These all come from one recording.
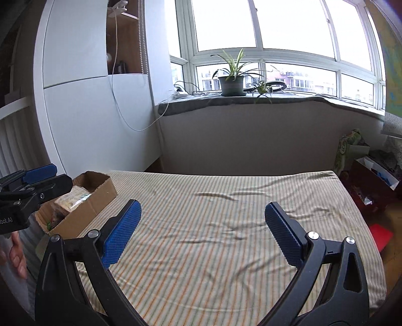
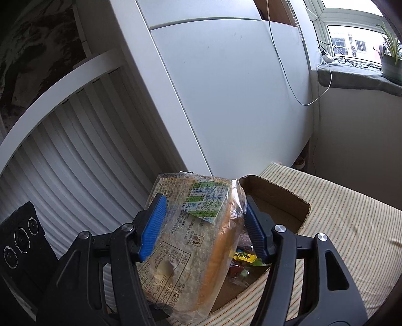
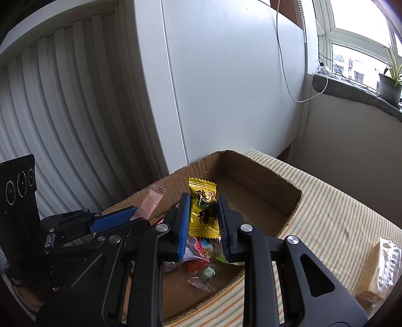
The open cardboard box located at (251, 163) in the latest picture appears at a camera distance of 24.4cm.
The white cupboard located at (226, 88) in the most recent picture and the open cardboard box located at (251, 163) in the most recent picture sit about 13.8cm from each other.
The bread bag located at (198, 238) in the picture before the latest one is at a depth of 8.7cm.
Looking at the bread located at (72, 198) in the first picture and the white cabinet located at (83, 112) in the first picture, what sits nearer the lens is the bread.
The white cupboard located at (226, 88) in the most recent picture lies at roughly 25.2cm from the camera.
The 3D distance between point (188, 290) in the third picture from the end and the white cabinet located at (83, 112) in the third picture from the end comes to 60.1cm.
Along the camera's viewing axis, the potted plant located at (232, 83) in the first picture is 74.8cm out.
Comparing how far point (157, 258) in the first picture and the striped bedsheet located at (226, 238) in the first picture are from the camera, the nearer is point (157, 258) in the first picture.
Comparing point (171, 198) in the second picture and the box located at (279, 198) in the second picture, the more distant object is the box located at (279, 198) in the second picture.
